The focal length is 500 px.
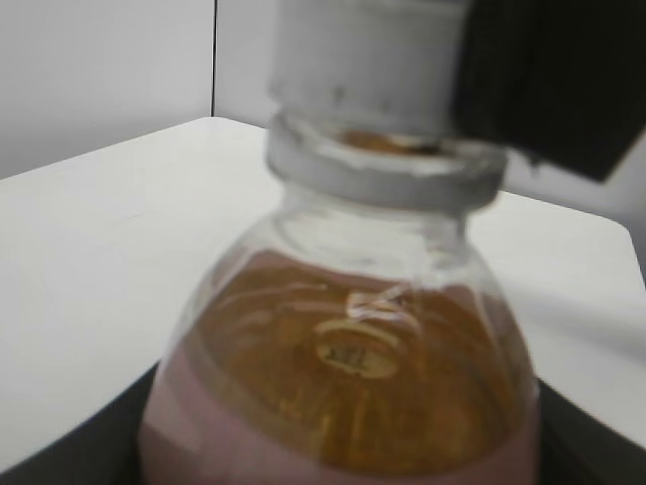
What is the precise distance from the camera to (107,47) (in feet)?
1.924

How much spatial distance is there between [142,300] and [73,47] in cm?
36.4

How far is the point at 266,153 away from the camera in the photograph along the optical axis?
60.3 cm

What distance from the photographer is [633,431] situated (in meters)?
0.289

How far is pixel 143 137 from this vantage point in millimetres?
611

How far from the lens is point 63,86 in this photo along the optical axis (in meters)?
0.562

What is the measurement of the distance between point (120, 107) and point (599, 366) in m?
0.582

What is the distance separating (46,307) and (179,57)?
1.469 ft

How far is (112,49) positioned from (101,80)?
3.9 cm

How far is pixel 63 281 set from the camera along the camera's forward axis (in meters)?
0.343

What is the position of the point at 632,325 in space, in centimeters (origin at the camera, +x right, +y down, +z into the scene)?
(23.9, 7.7, 38.7)

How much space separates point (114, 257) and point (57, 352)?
10.4 cm

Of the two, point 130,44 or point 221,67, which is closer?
point 130,44

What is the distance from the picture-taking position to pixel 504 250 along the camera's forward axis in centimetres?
47.3

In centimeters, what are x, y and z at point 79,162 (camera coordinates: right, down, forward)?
(-25.4, -6.7, 52.2)

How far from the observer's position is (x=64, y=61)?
55.2cm

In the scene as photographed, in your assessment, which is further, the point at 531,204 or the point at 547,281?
the point at 531,204

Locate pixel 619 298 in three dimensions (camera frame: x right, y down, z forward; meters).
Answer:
(0.249, 0.061, 0.421)

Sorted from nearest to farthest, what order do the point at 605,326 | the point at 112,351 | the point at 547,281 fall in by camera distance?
1. the point at 112,351
2. the point at 605,326
3. the point at 547,281

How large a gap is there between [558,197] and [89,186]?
0.517 meters

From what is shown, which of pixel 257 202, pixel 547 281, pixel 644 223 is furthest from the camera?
pixel 644 223

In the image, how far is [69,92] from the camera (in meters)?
0.571

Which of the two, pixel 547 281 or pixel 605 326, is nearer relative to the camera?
pixel 605 326
